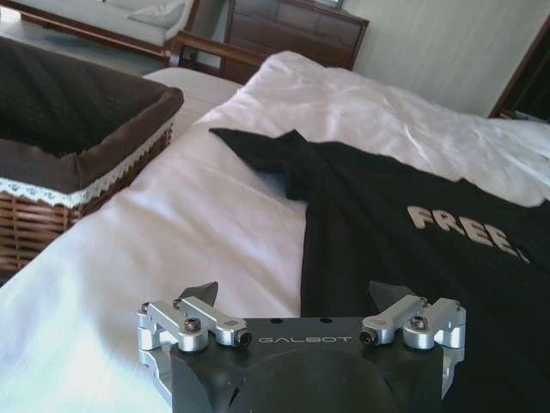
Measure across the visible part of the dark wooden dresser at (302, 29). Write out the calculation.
Physical size ≈ 107.5 cm
Edges: (227, 16), (361, 40)
Size in pixels = √((361 − 227)² + (40 − 16)²) = 136 px
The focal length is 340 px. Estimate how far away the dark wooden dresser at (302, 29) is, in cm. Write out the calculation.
Depth = focal length × physical size ÷ size in pixels = 340 × 107.5 ÷ 136 = 268.8 cm
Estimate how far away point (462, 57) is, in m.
3.047
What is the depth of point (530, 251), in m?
0.465
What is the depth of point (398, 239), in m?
0.398
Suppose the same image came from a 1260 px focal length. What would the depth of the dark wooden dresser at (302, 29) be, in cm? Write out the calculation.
Depth = focal length × physical size ÷ size in pixels = 1260 × 107.5 ÷ 136 = 996.0 cm
